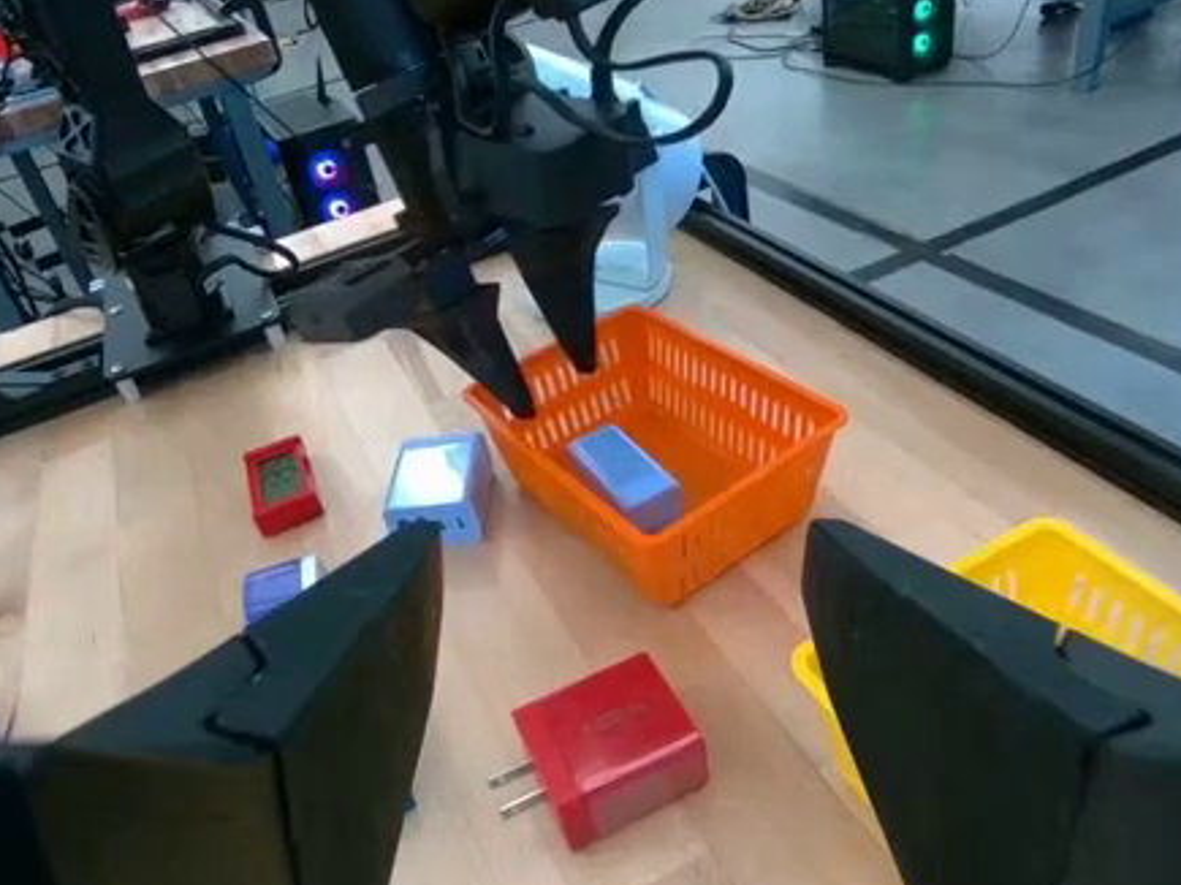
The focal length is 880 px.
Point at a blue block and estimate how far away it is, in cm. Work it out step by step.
Position in the image: (441, 473)
Edge pixels: (393, 480), (487, 491)
Apparent span = √((487 − 393)² + (491 − 480)²) = 95 px
Physical span ≈ 4.8 cm
Depth = focal length × physical span / apparent span = 880 × 4.8 / 95 = 44.5 cm
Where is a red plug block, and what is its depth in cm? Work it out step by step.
Position in the image: (612, 737)
Edge pixels: (560, 690), (626, 823)
Apparent span = √((626 − 560)² + (823 − 690)²) = 148 px
Physical span ≈ 5.0 cm
Depth = focal length × physical span / apparent span = 880 × 5.0 / 148 = 29.7 cm
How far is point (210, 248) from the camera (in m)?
0.647
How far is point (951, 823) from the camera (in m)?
0.075
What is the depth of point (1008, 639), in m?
0.072
